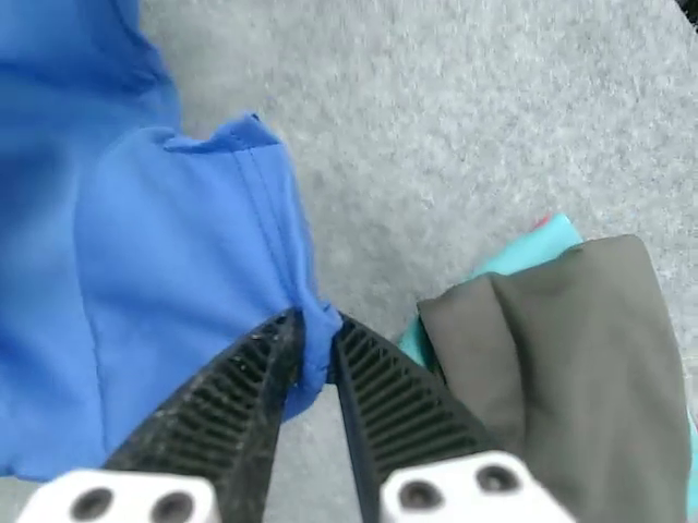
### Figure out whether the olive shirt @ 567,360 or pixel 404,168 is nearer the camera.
The olive shirt @ 567,360

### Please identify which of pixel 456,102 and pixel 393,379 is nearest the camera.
Pixel 393,379

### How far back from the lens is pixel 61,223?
About 7.8 inches

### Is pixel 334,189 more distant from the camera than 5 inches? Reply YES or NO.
YES

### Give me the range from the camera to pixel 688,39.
About 12.3 inches

